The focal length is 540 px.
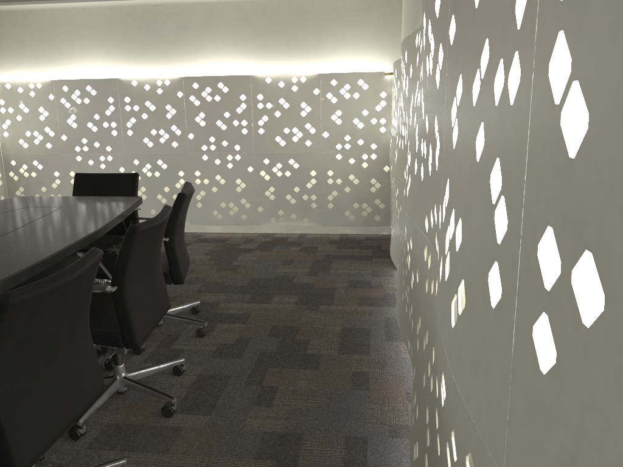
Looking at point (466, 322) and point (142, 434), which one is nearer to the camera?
point (466, 322)

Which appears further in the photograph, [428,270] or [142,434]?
[142,434]

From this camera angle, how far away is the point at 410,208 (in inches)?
72.0

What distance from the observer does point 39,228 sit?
7.39 feet

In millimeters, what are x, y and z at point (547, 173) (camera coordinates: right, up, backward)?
(184, 47, -419)

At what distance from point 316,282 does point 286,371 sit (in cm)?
125

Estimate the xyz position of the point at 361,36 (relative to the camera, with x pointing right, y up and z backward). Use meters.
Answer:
(0.42, 1.65, -4.53)

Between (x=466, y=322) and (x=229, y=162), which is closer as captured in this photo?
(x=466, y=322)

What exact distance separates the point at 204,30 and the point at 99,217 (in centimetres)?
278

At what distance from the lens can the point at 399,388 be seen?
222cm

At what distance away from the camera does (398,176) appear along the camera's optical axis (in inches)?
115

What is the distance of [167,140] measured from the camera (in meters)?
4.77

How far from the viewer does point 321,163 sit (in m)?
4.68

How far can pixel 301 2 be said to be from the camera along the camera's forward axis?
14.8 ft

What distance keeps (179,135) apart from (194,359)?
9.02 feet

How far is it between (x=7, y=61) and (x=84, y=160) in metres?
1.15

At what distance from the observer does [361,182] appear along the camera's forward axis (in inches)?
184

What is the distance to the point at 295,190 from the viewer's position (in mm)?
4900

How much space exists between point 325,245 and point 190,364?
2228mm

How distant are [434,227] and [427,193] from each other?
0.15 metres

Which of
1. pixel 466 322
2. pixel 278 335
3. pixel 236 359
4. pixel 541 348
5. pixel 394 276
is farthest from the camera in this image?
pixel 394 276

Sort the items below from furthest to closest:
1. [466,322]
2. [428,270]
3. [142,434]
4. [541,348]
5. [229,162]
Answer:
[229,162]
[142,434]
[428,270]
[466,322]
[541,348]

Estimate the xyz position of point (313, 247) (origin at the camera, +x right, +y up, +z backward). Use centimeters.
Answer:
(1, -12, -447)
